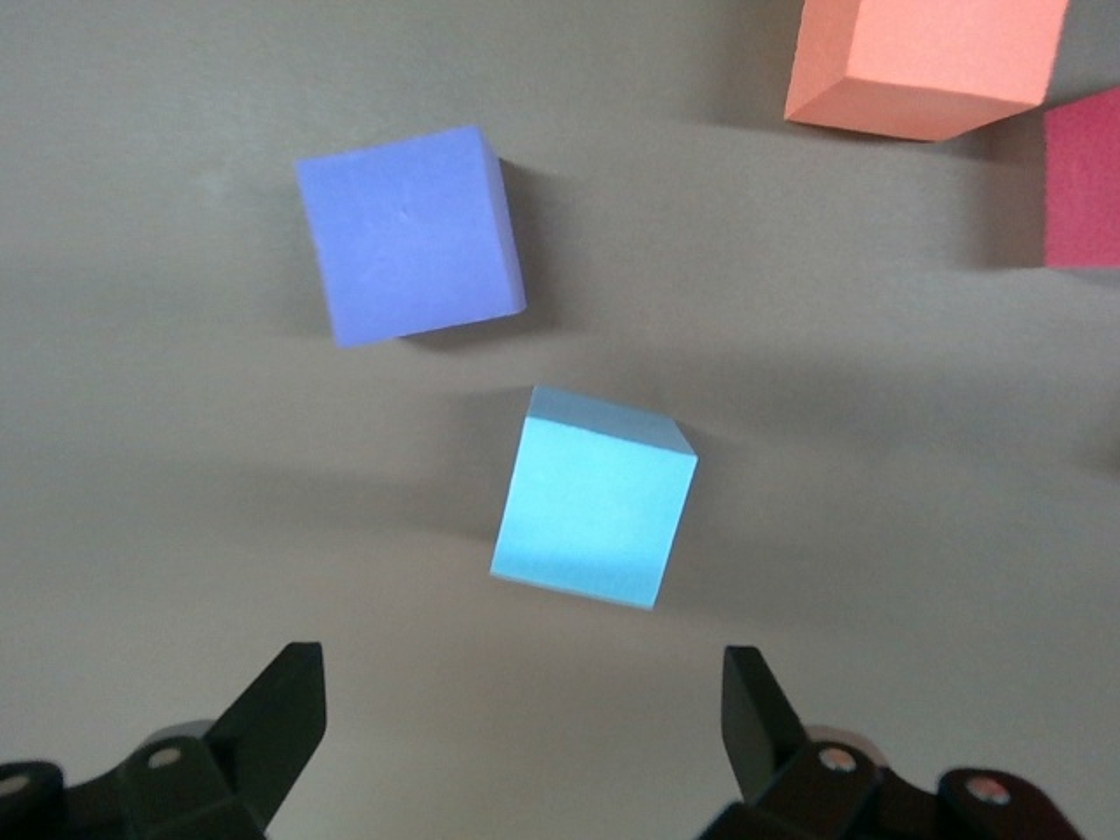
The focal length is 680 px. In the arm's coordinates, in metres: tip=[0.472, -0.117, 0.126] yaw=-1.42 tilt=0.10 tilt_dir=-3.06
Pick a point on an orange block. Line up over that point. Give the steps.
Orange block: at (896, 69)
Where the gripper would land: (537, 568)
Gap right in the picture ≈ 0.113 m
Gap up in the picture ≈ 0.158 m
Picture right, in the arm's axes = (cos(yaw), sin(yaw)) = (cos(-1.42), sin(-1.42)) = (0.150, -0.989)
Picture up, in the arm's axes = (-sin(yaw), cos(yaw)) = (0.989, 0.150)
Move = gap right · picture right + gap up · picture up = 0.113 · (0.150, -0.989) + 0.158 · (0.989, 0.150) = (0.173, -0.088) m
Goal = tip + move = (0.472, -0.117) + (0.173, -0.088) = (0.645, -0.205) m
Length of the move = √(0.173² + (-0.088)²) = 0.194 m
Lined up before the move (within 0.02 m)? 0.194 ≥ 0.02, so no
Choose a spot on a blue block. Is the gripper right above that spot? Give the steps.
Blue block: at (406, 217)
Where the gripper would land: (537, 568)
Gap right in the picture ≈ -0.038 m
Gap up in the picture ≈ 0.118 m
Picture right, in the arm's axes = (cos(yaw), sin(yaw)) = (cos(-1.42), sin(-1.42)) = (0.150, -0.989)
Picture up, in the arm's axes = (-sin(yaw), cos(yaw)) = (0.989, 0.150)
Move = gap right · picture right + gap up · picture up = -0.038 · (0.150, -0.989) + 0.118 · (0.989, 0.150) = (0.111, 0.055) m
Goal = tip + move = (0.472, -0.117) + (0.111, 0.055) = (0.583, -0.062) m
Length of the move = √(0.111² + 0.055²) = 0.124 m
Lined up (within 0.02 m)? 0.124 ≥ 0.02, so no
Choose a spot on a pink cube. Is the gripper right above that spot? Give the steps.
Pink cube: at (1082, 130)
Where the gripper would land: (537, 568)
Gap right in the picture ≈ 0.201 m
Gap up in the picture ≈ 0.147 m
Picture right, in the arm's axes = (cos(yaw), sin(yaw)) = (cos(-1.42), sin(-1.42)) = (0.150, -0.989)
Picture up, in the arm's axes = (-sin(yaw), cos(yaw)) = (0.989, 0.150)
Move = gap right · picture right + gap up · picture up = 0.201 · (0.150, -0.989) + 0.147 · (0.989, 0.150) = (0.176, -0.177) m
Goal = tip + move = (0.472, -0.117) + (0.176, -0.177) = (0.648, -0.294) m
Length of the move = √(0.176² + (-0.177)²) = 0.250 m
Lined up (within 0.02 m)? 0.250 ≥ 0.02, so no
